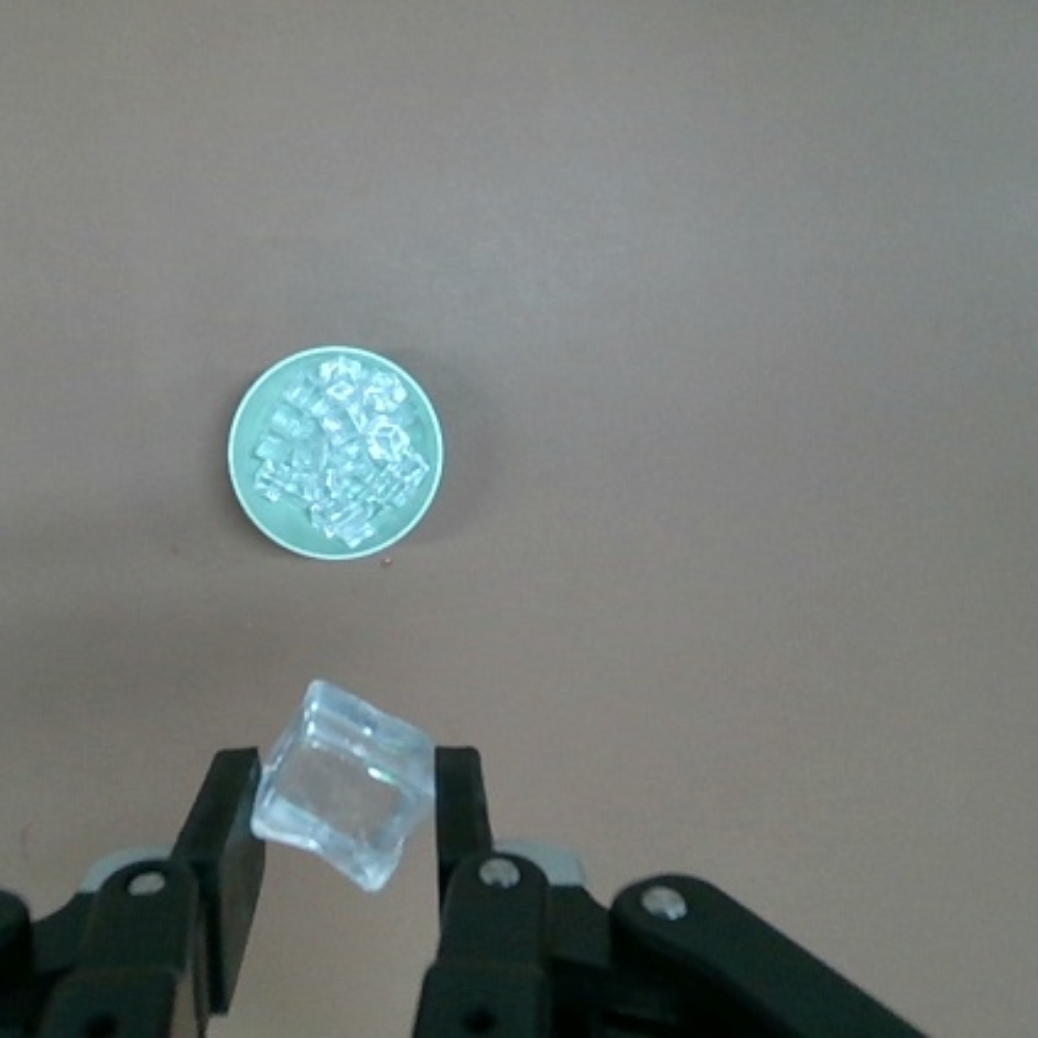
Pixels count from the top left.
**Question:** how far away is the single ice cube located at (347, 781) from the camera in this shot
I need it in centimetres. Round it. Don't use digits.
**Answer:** Seventeen centimetres

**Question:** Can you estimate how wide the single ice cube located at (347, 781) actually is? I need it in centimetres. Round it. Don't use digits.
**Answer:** Three centimetres

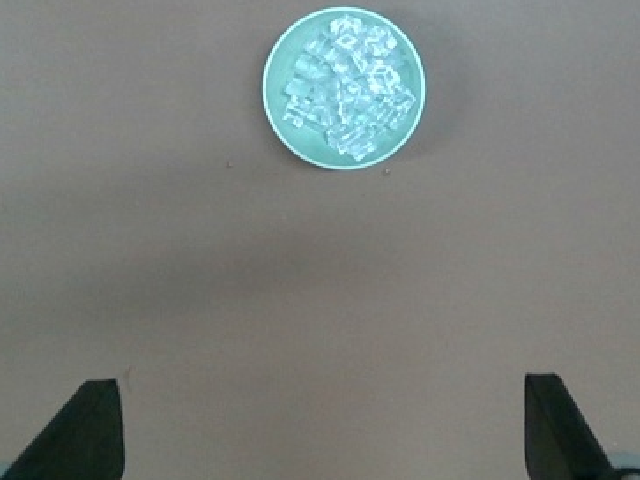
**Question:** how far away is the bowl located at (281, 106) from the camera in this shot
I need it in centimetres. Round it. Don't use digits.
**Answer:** Fifty-eight centimetres

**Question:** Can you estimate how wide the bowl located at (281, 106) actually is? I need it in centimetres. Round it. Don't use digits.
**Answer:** Fourteen centimetres

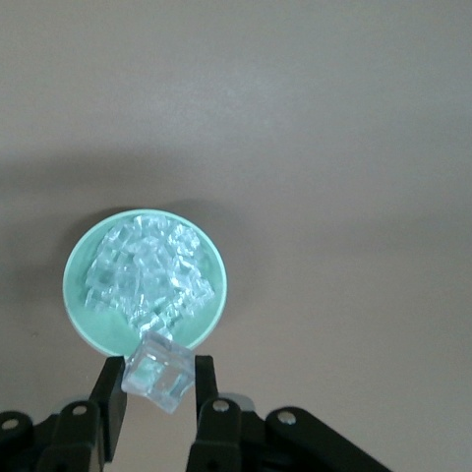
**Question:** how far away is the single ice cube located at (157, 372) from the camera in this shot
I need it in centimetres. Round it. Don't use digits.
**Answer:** Seventeen centimetres

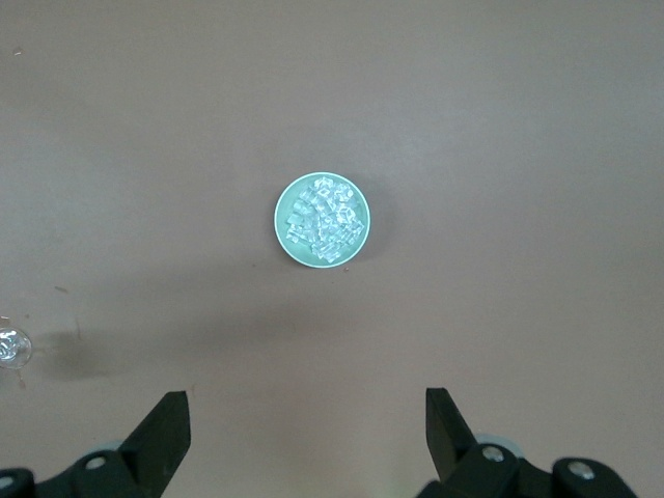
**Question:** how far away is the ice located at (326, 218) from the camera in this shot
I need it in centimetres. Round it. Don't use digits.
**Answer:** Fifty-eight centimetres

